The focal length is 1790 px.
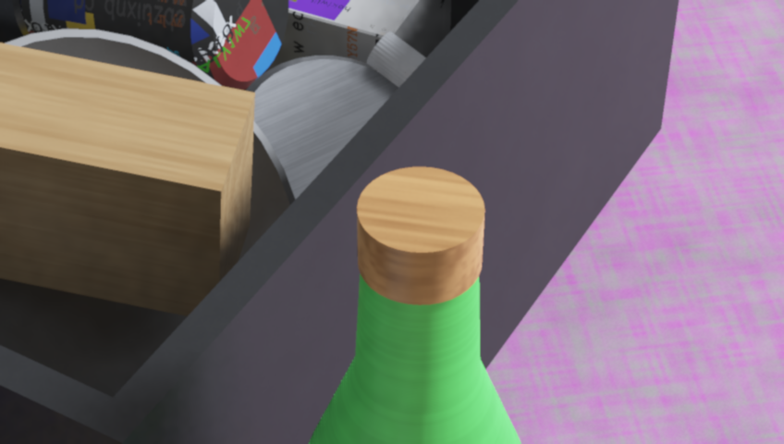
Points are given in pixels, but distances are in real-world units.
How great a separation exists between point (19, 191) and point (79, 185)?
0.021m

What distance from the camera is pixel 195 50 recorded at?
26.33 inches

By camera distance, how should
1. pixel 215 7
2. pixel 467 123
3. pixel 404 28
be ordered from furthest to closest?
pixel 404 28
pixel 215 7
pixel 467 123

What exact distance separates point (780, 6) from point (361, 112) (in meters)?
0.276

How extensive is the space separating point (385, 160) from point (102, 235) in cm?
10.0

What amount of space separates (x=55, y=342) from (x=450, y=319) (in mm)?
228

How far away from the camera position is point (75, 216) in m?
0.565

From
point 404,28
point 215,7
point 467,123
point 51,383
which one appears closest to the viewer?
point 51,383

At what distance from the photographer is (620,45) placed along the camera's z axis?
706 mm

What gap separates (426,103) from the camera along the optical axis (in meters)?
0.547

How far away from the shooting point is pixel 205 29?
0.666m

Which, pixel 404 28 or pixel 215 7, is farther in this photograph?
pixel 404 28

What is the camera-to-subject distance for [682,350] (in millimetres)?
708

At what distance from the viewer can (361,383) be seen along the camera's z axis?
0.451 m

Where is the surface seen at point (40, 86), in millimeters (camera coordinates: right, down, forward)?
(-111, -43, 566)

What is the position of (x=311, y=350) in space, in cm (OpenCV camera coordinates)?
(-2.4, 3.8, 53.4)

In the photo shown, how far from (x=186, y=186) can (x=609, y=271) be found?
0.251 meters

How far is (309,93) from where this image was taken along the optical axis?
701 millimetres

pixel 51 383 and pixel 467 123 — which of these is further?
pixel 467 123

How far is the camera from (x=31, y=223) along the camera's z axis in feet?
1.876

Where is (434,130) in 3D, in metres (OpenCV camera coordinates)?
(0.013, -0.029, 0.561)

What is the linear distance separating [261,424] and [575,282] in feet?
0.808

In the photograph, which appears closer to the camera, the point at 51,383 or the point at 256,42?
the point at 51,383
